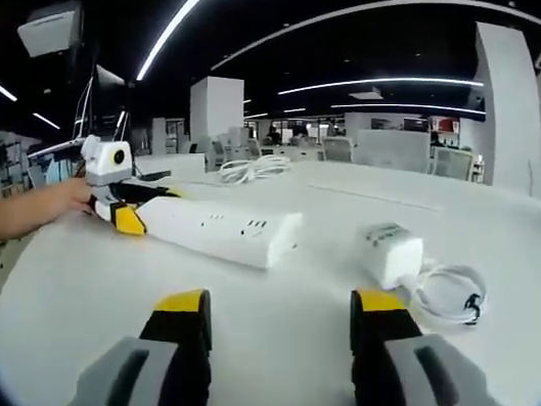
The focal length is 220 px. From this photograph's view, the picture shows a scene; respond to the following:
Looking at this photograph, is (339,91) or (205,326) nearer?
(205,326)

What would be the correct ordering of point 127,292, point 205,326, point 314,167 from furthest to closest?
point 314,167, point 127,292, point 205,326

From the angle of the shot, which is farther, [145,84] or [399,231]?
[145,84]

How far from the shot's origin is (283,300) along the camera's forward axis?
0.134 metres

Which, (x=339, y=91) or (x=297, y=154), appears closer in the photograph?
(x=297, y=154)

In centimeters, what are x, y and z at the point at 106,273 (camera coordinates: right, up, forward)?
(-15.2, -6.5, 14.9)

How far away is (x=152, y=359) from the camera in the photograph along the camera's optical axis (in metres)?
0.047

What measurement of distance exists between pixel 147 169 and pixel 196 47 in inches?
109.02

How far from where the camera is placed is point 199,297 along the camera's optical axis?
9.6cm

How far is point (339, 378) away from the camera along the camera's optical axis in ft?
0.235

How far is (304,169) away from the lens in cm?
77.7

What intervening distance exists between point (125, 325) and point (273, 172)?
22.66 inches

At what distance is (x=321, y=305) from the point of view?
12.6 centimetres

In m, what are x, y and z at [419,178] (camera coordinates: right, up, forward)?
(0.501, 0.082, 0.600)

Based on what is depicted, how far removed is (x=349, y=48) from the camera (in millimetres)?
2847

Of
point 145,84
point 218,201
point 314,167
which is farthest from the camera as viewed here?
point 145,84

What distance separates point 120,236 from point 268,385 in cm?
25.1

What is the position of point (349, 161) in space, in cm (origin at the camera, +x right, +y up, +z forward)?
(92.6, 49.6, 240.1)

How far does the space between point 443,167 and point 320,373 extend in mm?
2288

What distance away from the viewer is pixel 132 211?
0.230 meters

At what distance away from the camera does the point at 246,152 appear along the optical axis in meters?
3.767

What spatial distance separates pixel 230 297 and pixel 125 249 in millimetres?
147

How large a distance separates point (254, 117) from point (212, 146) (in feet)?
5.120
